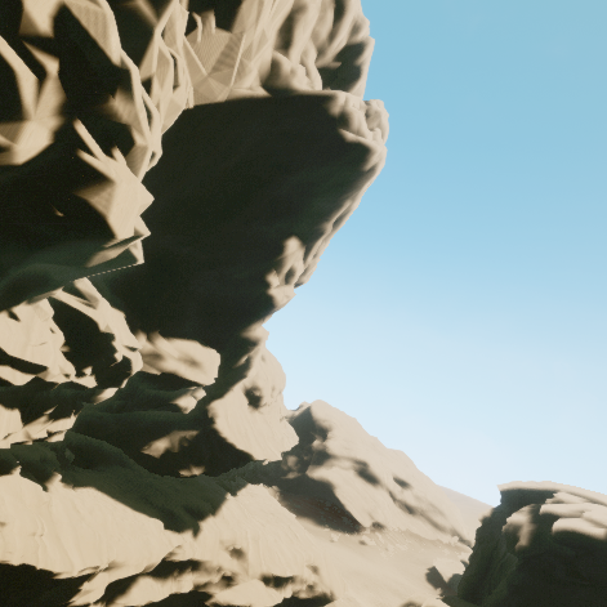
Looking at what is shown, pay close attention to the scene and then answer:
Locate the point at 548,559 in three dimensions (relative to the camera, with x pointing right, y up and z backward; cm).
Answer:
(1601, -1668, -2914)

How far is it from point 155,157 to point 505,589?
1380 inches

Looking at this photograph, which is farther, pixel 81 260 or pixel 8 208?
pixel 81 260

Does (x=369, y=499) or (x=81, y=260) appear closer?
(x=81, y=260)

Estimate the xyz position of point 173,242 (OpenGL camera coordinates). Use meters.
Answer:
(-8.22, 3.90, -25.32)

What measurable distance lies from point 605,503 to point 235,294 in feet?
100.0

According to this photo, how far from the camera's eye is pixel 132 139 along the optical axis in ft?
32.0

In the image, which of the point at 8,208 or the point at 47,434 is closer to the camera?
the point at 8,208

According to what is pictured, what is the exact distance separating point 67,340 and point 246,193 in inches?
530

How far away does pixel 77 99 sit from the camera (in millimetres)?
8248

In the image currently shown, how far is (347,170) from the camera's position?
2829cm

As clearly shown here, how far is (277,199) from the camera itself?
27045 mm

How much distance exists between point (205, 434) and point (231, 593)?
10612mm

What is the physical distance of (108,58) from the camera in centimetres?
817

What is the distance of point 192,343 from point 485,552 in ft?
102

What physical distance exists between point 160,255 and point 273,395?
20897mm

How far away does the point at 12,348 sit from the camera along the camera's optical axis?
12.2m

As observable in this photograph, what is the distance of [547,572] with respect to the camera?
94.9ft

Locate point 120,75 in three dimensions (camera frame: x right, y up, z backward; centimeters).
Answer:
(-397, 495, -840)

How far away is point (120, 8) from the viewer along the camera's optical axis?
10.3 meters

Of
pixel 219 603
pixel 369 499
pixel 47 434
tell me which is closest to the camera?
pixel 47 434

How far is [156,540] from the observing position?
81.7ft

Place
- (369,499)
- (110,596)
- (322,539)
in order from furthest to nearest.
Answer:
(369,499)
(322,539)
(110,596)
